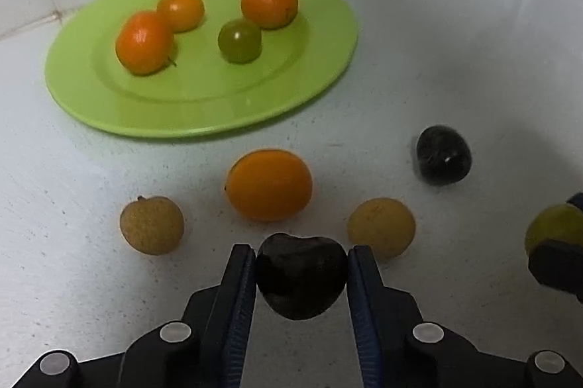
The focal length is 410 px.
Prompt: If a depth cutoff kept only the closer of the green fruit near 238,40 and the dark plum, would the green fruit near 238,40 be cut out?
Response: Yes

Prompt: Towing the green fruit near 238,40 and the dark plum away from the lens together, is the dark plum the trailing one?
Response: Yes

